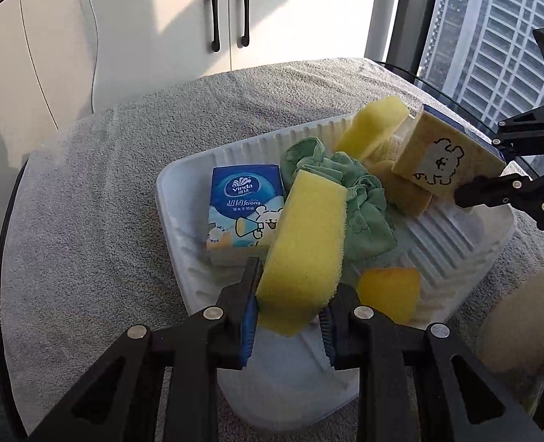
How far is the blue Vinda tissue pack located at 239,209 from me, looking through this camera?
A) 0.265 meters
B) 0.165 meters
B
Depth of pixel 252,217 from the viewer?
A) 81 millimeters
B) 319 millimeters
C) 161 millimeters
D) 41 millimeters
C
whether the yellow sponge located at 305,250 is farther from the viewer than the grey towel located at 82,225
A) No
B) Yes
A
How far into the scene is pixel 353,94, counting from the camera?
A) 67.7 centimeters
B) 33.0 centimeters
B
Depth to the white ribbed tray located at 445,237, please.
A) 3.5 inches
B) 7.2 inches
B
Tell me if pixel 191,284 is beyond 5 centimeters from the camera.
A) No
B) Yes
B
